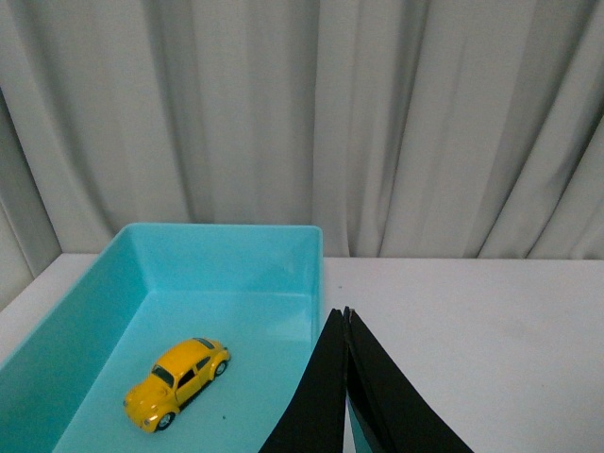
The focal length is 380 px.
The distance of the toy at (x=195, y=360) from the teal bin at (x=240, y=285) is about fifteen centimetres.
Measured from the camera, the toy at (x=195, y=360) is thirty-five centimetres away.
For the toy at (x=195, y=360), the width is five centimetres.
